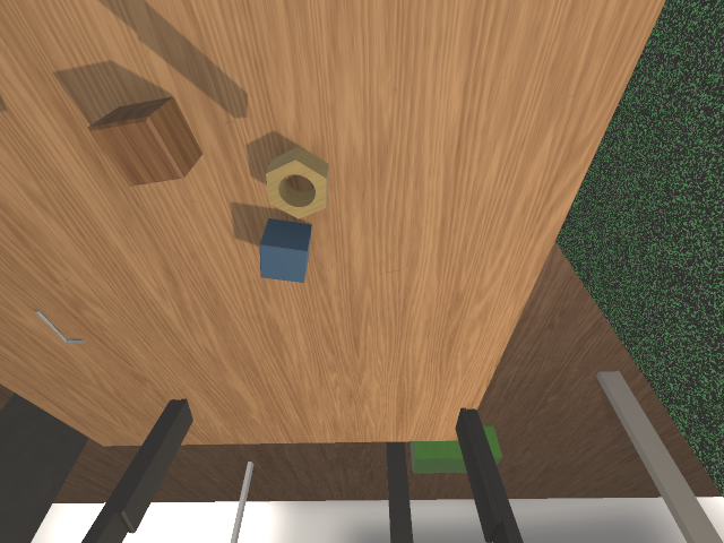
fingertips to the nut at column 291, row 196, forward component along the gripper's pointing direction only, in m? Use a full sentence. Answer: The approach-axis offset between the TCP and the nut at column 291, row 196 is 0.111 m.
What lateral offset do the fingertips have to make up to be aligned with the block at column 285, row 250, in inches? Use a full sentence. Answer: With respect to the gripper tips, the lateral displacement of the block at column 285, row 250 is 1.3 in to the left.
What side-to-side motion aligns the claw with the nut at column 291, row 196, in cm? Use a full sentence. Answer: The lateral move that lines the hand up with the nut at column 291, row 196 is 2.9 cm to the left.
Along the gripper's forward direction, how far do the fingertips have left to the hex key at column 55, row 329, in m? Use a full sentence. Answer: Along where the gripper points, the separation between its tips and the hex key at column 55, row 329 is 0.153 m.
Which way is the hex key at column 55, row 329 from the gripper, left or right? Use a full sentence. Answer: The hex key at column 55, row 329 lies to the gripper's left.
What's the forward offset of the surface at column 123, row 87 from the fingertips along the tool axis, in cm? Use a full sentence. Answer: To be level with the surface at column 123, row 87, the gripper must still advance 10.4 cm.
